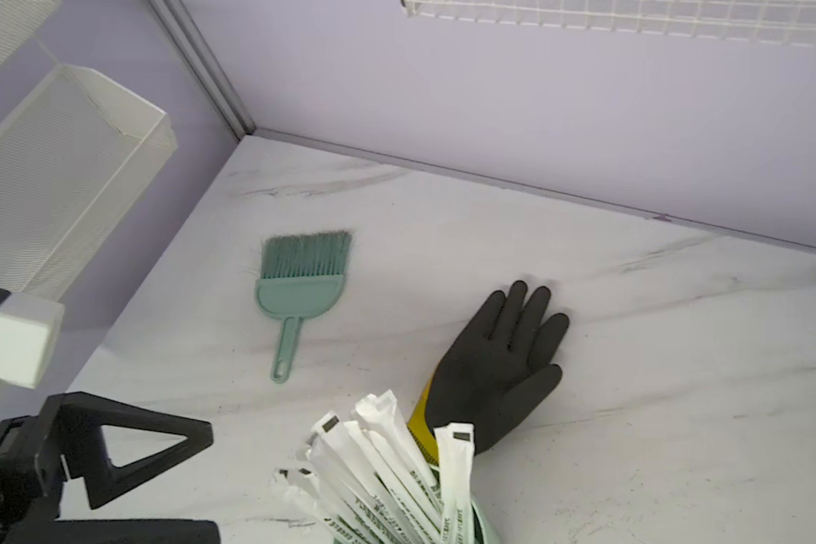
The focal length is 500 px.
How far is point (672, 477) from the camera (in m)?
0.444
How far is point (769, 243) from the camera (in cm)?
51.6
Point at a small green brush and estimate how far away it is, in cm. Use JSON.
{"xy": [301, 276], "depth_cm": 63.1}
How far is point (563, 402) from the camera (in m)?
0.494
